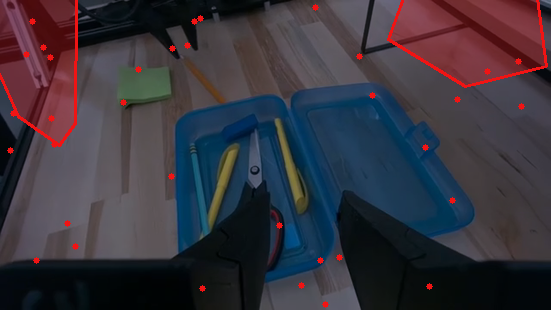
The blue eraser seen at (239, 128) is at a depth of 14.5 in.
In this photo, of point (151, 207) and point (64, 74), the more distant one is point (64, 74).
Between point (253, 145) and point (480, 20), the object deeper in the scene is point (253, 145).
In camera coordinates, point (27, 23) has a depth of 18.4 in.
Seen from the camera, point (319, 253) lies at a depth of 10.7 in.
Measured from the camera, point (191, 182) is 13.1 in away.
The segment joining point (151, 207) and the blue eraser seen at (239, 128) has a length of 5.6 in.
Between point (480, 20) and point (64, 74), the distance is 24.7 in.
